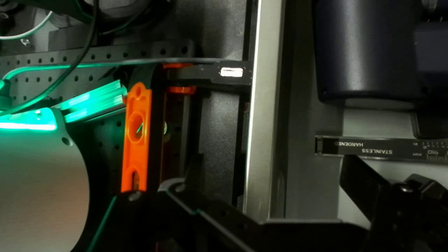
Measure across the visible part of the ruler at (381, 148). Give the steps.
True span ≈ 1.5 cm
Opposite edges: (381, 159), (382, 138)
Span in the image = sqrt((382 - 381)^2 + (159 - 138)^2) = 21 px
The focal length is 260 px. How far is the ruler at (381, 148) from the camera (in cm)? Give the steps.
Distance from the camera = focal length * true span / span in the image = 260 * 1.5 / 21 = 18.6 cm
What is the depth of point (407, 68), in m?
0.143
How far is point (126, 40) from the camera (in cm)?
28.8
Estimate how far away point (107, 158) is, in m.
0.278
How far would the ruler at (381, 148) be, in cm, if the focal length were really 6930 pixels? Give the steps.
Distance from the camera = focal length * true span / span in the image = 6930 * 1.5 / 21 = 495.0 cm
